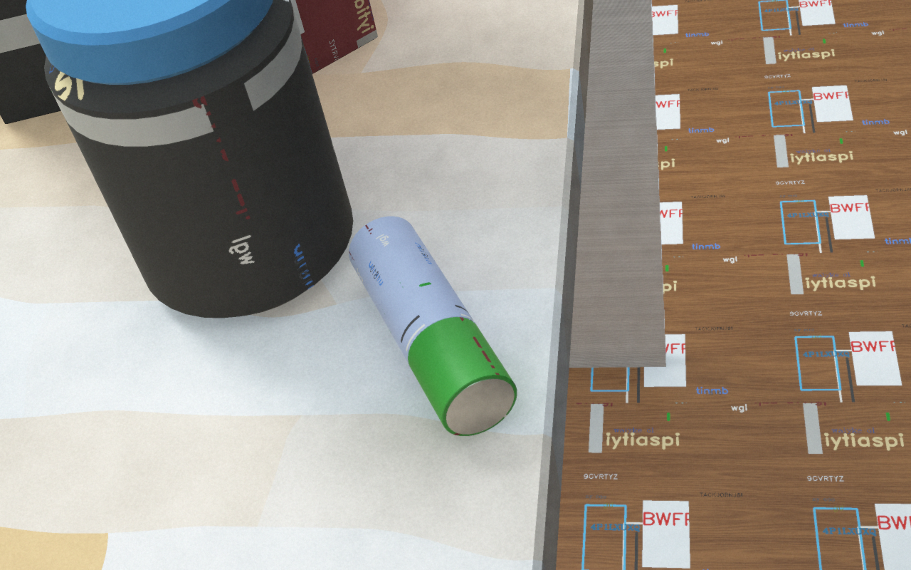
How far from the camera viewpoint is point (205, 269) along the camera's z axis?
325 mm

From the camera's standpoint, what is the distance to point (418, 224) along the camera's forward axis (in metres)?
0.36

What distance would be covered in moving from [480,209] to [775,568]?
101.4 centimetres

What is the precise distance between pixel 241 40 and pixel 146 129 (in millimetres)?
32

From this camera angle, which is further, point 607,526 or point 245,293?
point 607,526

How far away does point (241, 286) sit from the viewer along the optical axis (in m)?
0.33

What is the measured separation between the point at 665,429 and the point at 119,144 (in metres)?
1.18

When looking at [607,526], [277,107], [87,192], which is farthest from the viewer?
[607,526]

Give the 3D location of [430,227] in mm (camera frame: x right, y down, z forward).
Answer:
(-8, -18, 361)

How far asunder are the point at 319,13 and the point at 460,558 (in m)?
0.22

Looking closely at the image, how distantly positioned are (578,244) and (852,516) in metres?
0.43

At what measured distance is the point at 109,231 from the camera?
38.4cm

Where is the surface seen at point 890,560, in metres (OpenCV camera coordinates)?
(0.464, 0.294, 1.247)

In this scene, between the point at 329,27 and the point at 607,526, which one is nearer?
the point at 329,27

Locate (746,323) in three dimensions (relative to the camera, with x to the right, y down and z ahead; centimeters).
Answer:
(37.6, 4.9, 150.7)

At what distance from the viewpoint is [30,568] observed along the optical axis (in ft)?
0.97

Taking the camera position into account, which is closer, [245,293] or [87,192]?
[245,293]

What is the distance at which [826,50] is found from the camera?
6.155ft

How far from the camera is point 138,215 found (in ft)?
1.03

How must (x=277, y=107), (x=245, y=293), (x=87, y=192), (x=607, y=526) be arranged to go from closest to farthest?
(x=277, y=107) < (x=245, y=293) < (x=87, y=192) < (x=607, y=526)

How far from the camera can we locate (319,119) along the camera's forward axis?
1.074ft

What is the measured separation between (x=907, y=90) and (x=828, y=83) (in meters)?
0.12

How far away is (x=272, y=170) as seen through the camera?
0.31 metres
